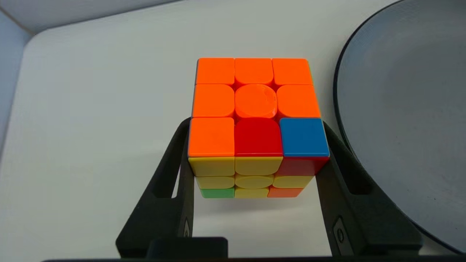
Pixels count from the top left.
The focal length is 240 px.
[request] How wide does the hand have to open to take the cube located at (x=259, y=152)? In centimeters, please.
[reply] roughly 5.9cm
